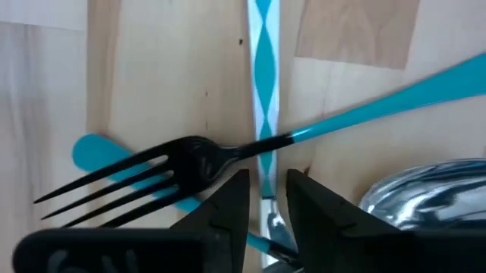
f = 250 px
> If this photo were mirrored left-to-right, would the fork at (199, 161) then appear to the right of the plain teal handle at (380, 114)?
yes
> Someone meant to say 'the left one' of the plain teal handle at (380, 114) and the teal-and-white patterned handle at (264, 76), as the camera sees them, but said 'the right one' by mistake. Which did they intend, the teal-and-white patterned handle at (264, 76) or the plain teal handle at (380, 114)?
the teal-and-white patterned handle
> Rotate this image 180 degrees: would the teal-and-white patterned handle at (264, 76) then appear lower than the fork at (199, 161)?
yes
